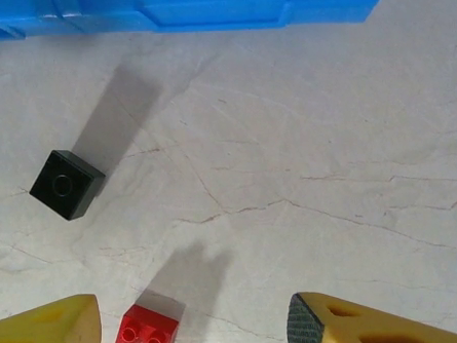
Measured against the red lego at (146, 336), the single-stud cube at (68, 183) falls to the left in the image.
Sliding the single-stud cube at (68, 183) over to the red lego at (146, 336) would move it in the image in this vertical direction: down.
